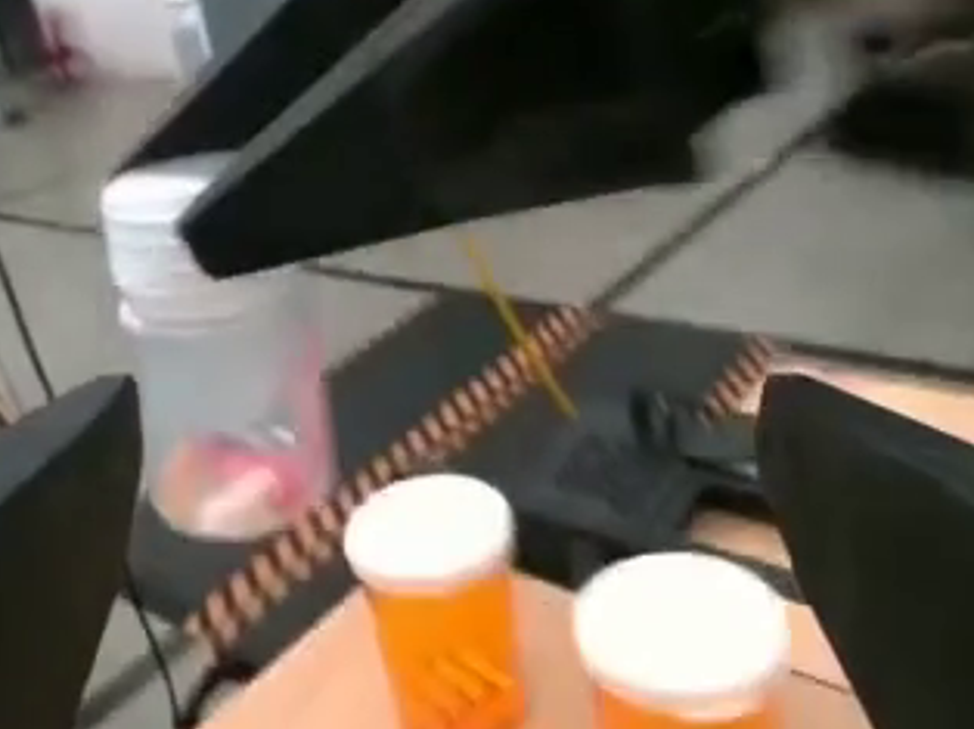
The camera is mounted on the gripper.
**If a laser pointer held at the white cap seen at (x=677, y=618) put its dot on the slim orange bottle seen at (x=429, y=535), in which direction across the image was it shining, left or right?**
left

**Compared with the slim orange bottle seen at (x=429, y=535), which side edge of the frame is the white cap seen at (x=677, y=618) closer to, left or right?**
right

